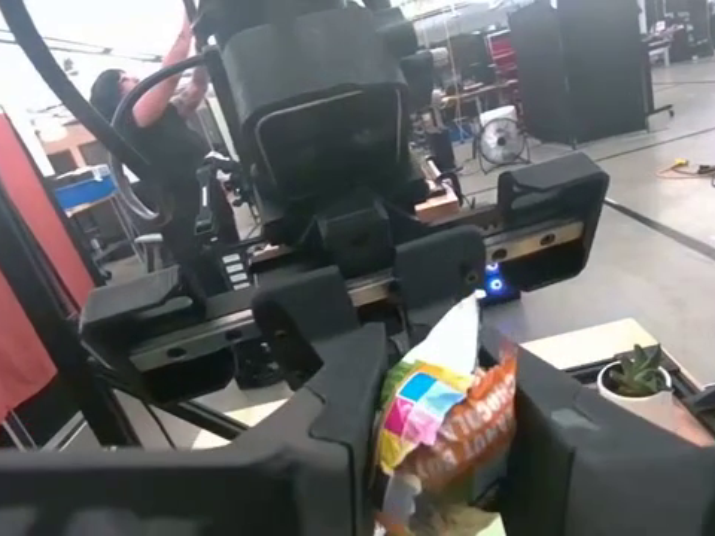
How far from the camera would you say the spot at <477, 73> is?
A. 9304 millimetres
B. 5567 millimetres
B. 5567 millimetres
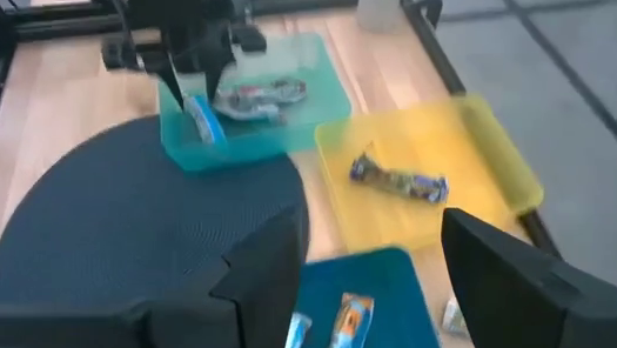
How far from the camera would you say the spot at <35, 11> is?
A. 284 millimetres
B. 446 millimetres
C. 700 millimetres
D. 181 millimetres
C. 700 millimetres
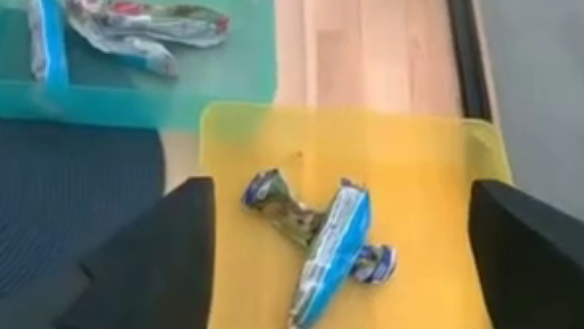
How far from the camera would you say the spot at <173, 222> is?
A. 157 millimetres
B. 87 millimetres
B. 87 millimetres
